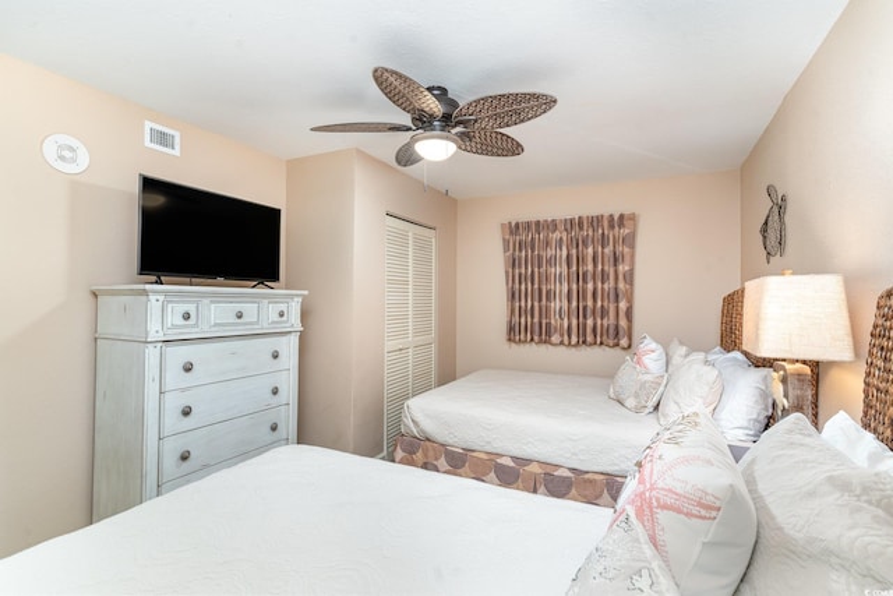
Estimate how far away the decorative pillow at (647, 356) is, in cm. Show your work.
Opposite edges: (647, 334), (647, 372)
True size ≈ 24.3 cm
Size in the image = 372 − 334 = 38 px
Focal length ≈ 410 px
Distance = focal length × true size / size in the image = 410 × 24.3 / 38 = 262.2 cm
